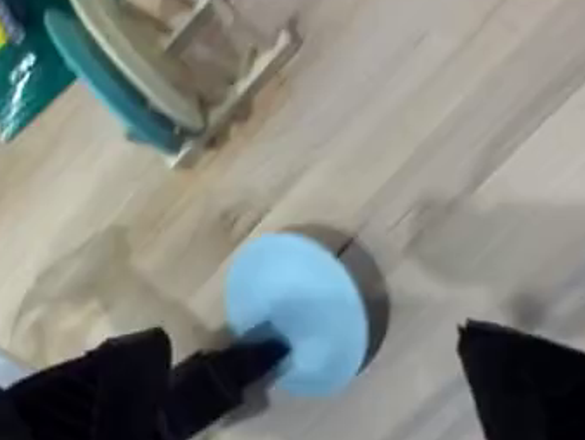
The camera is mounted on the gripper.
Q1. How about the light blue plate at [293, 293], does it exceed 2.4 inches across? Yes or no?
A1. yes

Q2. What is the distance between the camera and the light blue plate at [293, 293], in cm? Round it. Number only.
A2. 43

